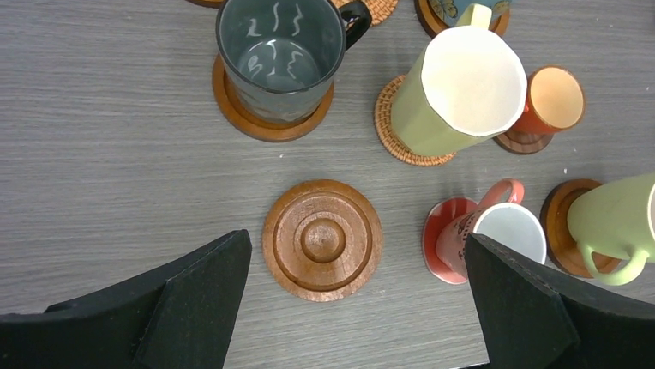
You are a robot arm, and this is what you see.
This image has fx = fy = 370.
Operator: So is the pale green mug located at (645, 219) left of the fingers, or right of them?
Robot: right
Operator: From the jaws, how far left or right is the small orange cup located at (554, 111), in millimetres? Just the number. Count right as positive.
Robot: +184
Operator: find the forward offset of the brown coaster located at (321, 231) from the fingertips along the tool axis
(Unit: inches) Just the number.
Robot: 4.3
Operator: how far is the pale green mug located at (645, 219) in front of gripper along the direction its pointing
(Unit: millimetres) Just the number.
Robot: 95
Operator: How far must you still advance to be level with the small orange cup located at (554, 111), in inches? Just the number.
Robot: 7.9
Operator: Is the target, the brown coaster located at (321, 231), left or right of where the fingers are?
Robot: left
